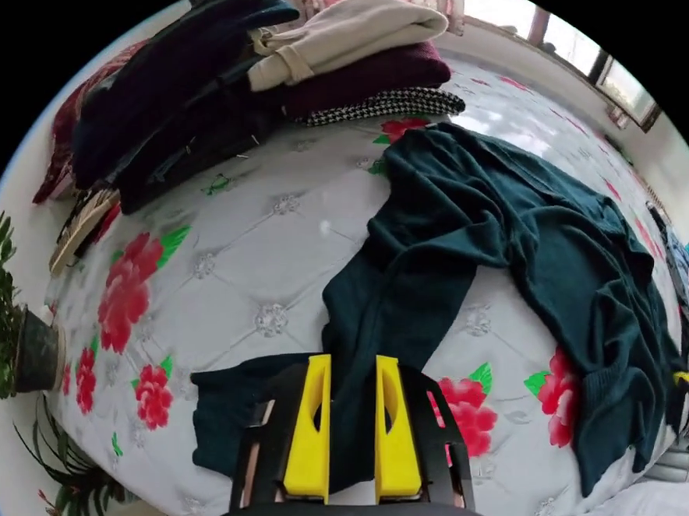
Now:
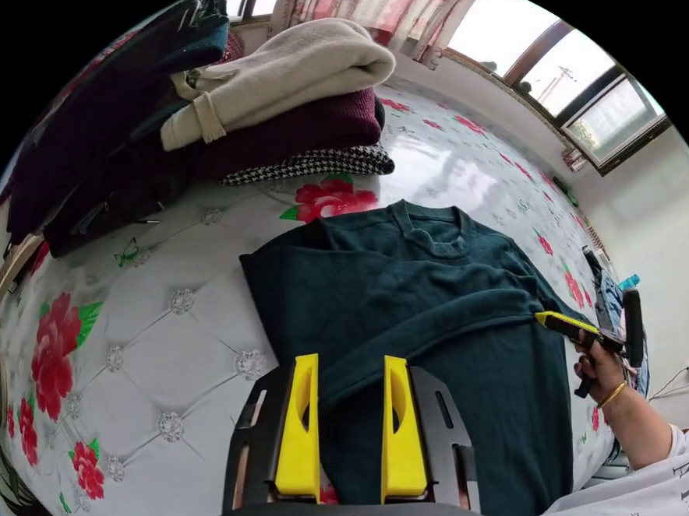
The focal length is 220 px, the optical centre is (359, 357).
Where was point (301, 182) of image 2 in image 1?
[382, 119]
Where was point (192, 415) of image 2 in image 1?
[299, 305]
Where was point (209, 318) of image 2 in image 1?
[318, 215]
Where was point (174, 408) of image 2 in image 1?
[278, 299]
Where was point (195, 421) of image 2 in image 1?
[302, 309]
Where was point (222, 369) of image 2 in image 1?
[336, 255]
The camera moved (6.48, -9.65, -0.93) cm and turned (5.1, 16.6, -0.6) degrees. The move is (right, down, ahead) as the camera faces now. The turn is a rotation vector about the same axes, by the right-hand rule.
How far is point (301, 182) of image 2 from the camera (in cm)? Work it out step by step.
In image 1: (382, 119)
Lens distortion: too large to triangulate
Estimated depth: about 28.5 cm
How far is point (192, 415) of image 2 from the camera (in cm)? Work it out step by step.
In image 1: (299, 305)
Lens distortion: too large to triangulate
Estimated depth: about 18.9 cm
